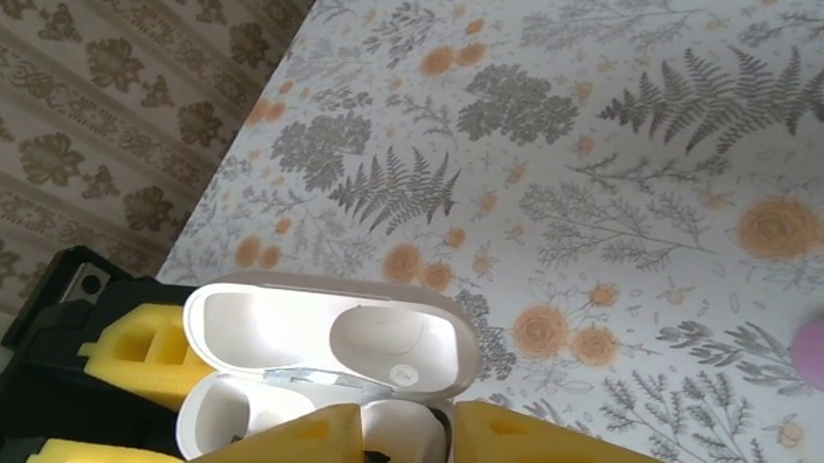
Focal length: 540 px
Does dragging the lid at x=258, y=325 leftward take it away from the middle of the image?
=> yes
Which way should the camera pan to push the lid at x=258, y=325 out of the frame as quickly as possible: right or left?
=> right
